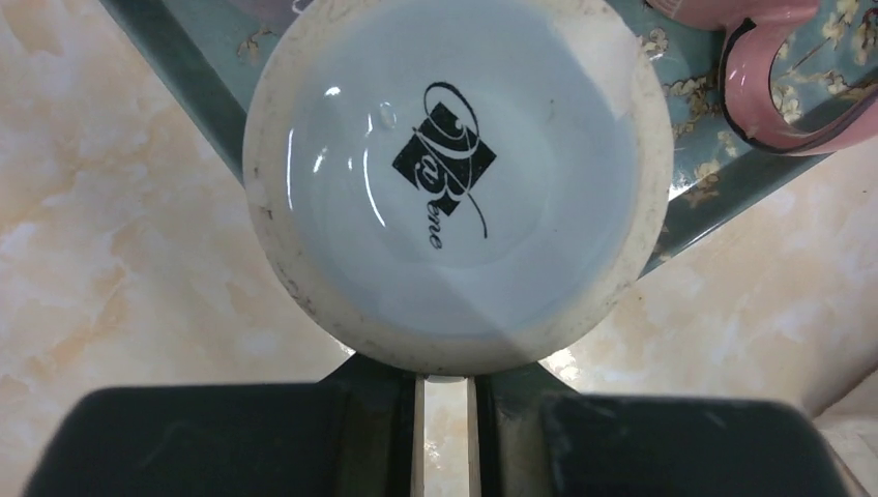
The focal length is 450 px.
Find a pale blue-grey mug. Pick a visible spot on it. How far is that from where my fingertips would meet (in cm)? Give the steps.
Where the fingertips would meet: pixel (446, 306), depth ≈ 14.9 cm
Pale blue-grey mug: pixel (457, 176), depth ≈ 7.7 cm
Ahead = object depth - fingertip depth = 7.7 - 14.9 = -7.2 cm
Right of the fingertips ≈ 0.2 cm
Down from the fingertips ≈ -3.2 cm
Total distance = sqrt(ahead^2 + right^2 + down^2) = sqrt((-7.2)^2 + 0.2^2 + (-3.2)^2) = 7.9 cm
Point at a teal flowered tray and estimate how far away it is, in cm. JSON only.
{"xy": [177, 84], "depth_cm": 14.3}
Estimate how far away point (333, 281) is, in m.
0.080
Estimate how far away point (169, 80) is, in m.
0.141
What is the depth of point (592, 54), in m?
0.072
